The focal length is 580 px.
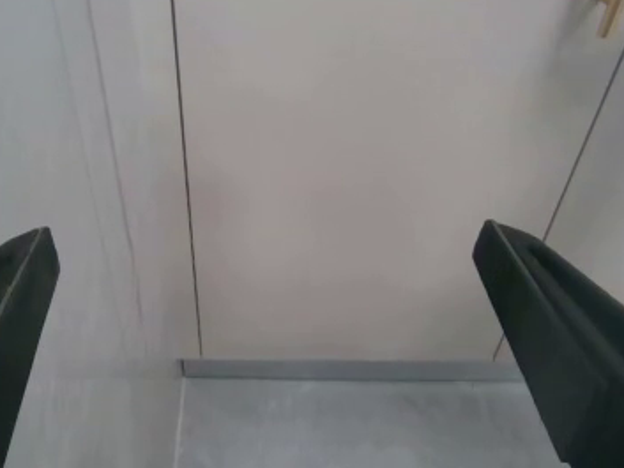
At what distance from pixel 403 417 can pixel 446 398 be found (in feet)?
0.264

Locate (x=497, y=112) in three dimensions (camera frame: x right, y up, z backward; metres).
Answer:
(0.175, 0.116, -0.589)

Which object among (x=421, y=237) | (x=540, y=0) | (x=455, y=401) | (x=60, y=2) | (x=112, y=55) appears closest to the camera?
(x=60, y=2)

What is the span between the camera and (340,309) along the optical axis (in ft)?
2.447

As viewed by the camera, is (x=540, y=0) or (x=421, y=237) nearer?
(x=540, y=0)

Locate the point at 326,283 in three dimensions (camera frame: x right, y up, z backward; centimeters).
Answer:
(1.5, -6.2, -71.3)

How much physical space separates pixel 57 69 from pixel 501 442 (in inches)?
31.31

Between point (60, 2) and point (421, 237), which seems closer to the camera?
point (60, 2)

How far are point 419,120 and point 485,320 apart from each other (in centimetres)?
32.4

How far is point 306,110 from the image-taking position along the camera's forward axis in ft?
1.849

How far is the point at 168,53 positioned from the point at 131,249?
0.177m

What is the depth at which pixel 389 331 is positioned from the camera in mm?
780

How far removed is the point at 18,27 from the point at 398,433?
2.489 ft

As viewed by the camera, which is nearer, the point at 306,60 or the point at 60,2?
the point at 60,2

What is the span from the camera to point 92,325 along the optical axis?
368 mm

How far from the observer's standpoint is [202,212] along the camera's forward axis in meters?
0.624

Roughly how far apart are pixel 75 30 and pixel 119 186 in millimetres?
134

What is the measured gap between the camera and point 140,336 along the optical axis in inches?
20.97

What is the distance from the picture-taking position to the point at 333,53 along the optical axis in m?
0.531

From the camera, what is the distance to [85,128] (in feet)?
1.098

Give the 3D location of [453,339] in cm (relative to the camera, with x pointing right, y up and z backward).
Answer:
(18.9, -14.5, -80.6)

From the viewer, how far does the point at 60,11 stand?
0.291 m

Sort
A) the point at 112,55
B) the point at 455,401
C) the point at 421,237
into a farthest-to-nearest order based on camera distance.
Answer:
the point at 455,401 > the point at 421,237 > the point at 112,55
